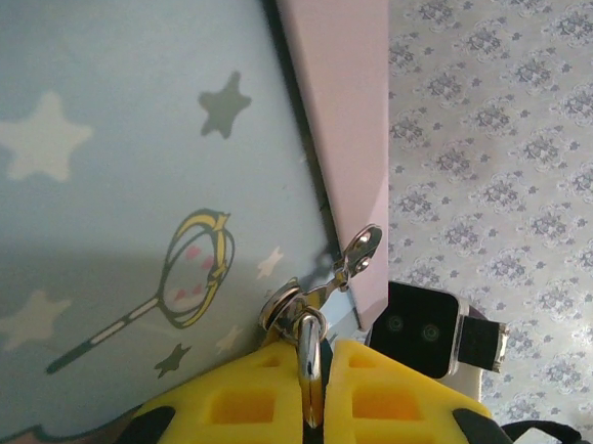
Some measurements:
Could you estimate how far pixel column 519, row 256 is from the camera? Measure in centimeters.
61.0 centimeters from the camera.
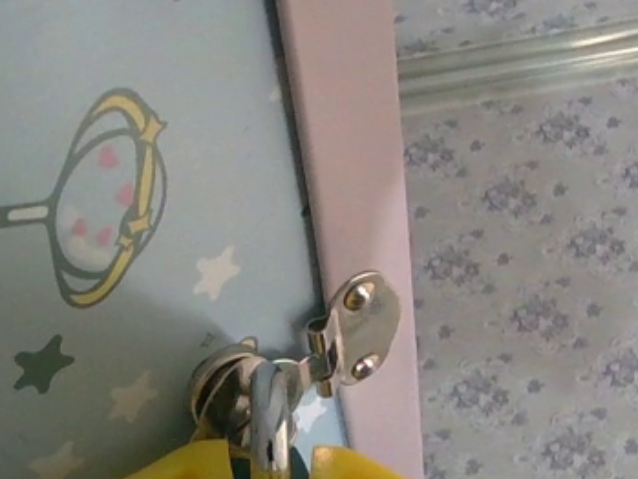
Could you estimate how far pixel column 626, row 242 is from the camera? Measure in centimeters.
67.3 centimeters from the camera.
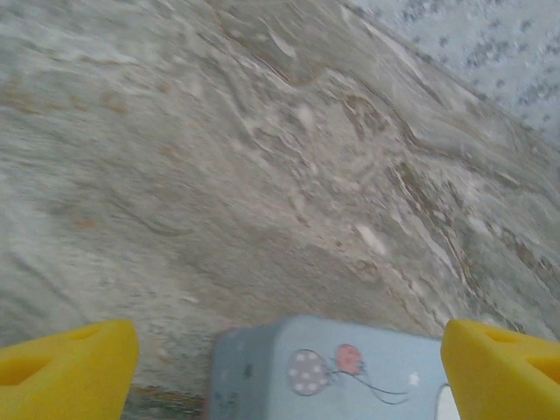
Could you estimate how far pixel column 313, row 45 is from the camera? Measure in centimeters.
31.4 centimeters from the camera.
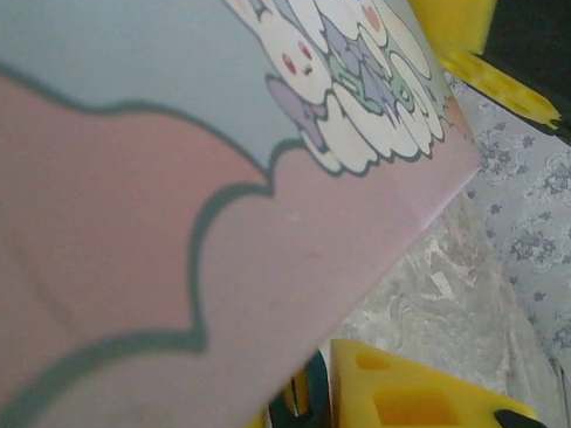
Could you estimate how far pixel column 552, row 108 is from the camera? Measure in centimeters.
13.2 centimeters from the camera.
